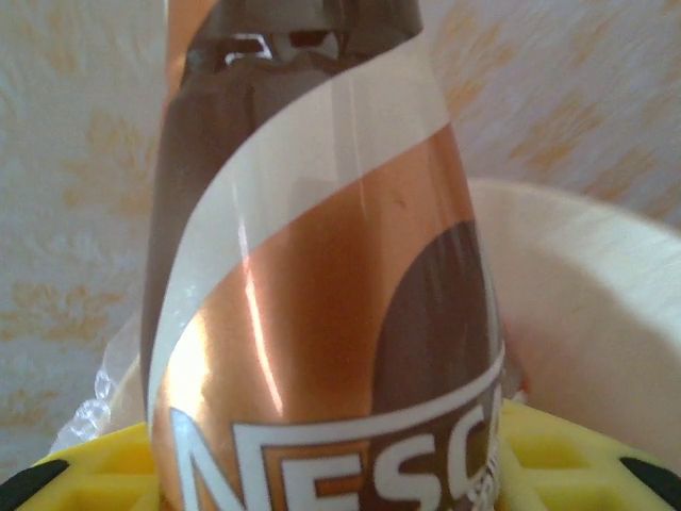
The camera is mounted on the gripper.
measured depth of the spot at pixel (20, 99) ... 5in
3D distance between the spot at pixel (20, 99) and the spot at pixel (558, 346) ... 11in
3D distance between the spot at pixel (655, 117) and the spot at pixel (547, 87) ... 4in
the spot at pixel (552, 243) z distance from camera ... 8in
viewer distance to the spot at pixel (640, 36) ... 8in
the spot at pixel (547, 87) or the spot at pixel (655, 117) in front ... the spot at pixel (547, 87)
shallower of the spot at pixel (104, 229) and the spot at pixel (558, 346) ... the spot at pixel (104, 229)
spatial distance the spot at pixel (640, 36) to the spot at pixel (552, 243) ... 4in
